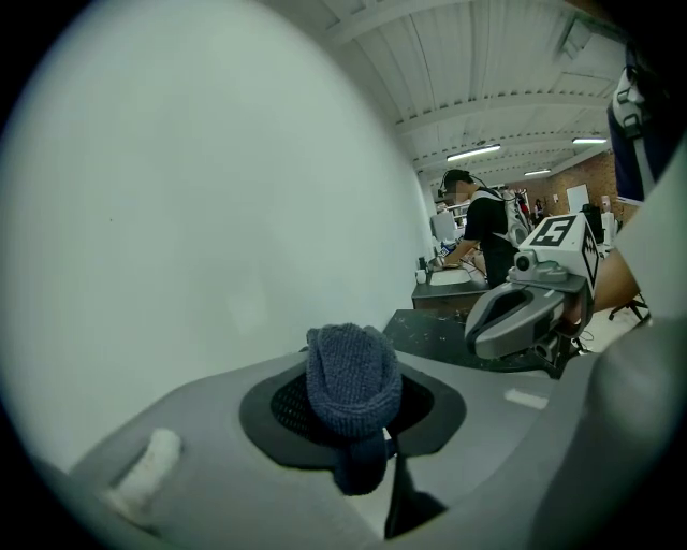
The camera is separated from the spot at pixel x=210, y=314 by 157 mm.
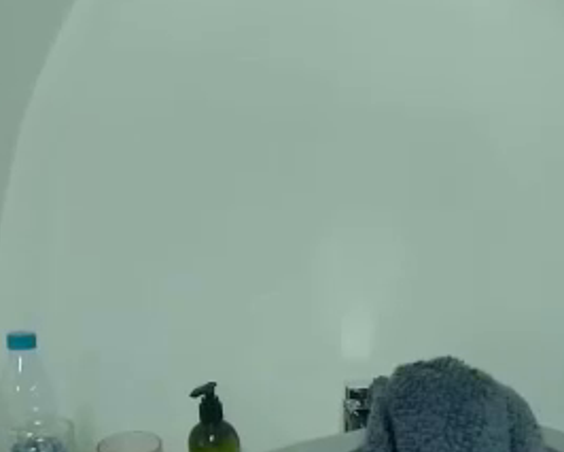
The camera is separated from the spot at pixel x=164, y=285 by 451 mm.
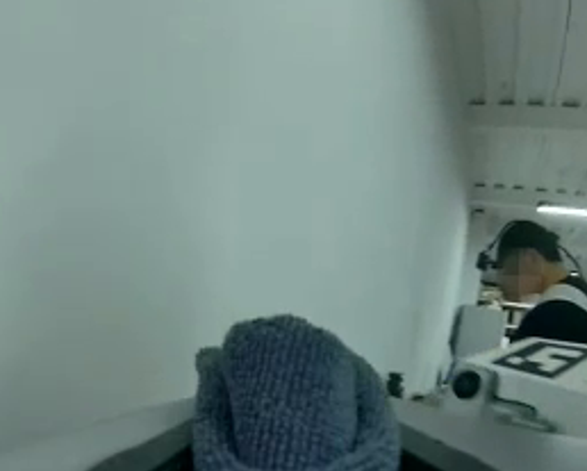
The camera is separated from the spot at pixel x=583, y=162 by 2682 mm.
